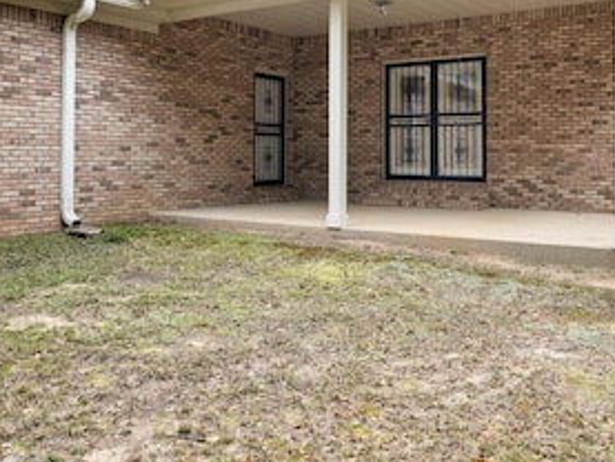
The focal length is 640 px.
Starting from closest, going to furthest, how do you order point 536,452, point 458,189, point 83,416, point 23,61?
point 536,452
point 83,416
point 23,61
point 458,189

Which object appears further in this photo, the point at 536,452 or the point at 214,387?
the point at 214,387

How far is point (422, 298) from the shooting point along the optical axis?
4.67 m

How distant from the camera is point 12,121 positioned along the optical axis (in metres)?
7.07

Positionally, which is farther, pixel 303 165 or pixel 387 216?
pixel 303 165

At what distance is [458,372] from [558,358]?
23.5 inches

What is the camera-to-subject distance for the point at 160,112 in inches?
342

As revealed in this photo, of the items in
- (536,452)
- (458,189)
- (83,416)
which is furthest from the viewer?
(458,189)

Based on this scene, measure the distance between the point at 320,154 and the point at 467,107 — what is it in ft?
8.53

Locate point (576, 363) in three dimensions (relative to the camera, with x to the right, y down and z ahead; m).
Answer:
(1.40, 0.67, 3.31)

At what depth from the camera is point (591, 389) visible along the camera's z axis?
2942 millimetres

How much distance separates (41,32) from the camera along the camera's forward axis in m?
7.27

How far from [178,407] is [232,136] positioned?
7.21 m

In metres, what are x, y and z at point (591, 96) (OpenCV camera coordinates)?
(3.70, -1.75, 7.96)

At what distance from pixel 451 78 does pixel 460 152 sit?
109cm

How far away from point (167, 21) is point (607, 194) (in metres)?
6.17

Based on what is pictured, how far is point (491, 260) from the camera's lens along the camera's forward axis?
5.92 m

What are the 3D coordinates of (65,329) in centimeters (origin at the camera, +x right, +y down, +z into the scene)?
(-144, 58, 406)

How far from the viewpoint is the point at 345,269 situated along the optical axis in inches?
224

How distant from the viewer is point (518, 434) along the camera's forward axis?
8.25 ft

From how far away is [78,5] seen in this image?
23.9ft

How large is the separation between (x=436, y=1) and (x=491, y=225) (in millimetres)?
2983

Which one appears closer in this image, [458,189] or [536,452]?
[536,452]
